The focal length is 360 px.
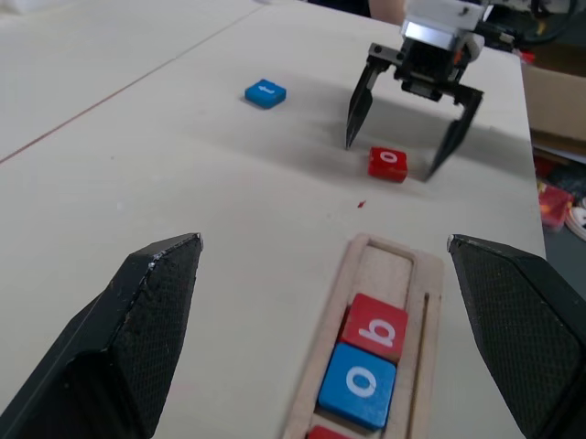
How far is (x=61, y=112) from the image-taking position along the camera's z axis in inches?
11.83

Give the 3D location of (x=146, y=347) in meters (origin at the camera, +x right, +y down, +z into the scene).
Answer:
(-0.028, 0.024, 0.068)

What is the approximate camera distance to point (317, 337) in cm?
19.5

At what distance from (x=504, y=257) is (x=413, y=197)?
213mm

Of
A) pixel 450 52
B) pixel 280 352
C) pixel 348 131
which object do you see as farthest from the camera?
pixel 348 131

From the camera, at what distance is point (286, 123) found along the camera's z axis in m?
0.333

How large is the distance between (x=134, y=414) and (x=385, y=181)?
0.260 metres

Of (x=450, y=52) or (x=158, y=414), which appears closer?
(x=158, y=414)

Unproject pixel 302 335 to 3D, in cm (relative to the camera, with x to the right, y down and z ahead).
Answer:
(0.5, 6.2, 19.5)

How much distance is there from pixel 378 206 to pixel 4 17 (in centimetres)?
47.9

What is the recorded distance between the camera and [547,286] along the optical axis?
6.8 centimetres

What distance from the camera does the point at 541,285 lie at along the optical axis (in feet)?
0.224

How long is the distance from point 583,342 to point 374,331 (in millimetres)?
141

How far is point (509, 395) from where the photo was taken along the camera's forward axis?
0.074m

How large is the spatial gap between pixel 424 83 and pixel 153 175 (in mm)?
227

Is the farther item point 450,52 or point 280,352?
point 450,52

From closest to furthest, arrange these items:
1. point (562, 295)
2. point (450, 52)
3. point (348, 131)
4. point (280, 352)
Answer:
1. point (562, 295)
2. point (280, 352)
3. point (450, 52)
4. point (348, 131)

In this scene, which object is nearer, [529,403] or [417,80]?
[529,403]

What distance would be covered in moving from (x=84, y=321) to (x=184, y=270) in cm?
2.9

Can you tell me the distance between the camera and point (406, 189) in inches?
11.35

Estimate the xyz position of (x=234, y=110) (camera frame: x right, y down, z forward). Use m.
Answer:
(-0.055, -0.104, 0.337)

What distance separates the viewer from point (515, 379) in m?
0.072

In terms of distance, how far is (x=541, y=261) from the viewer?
0.074m
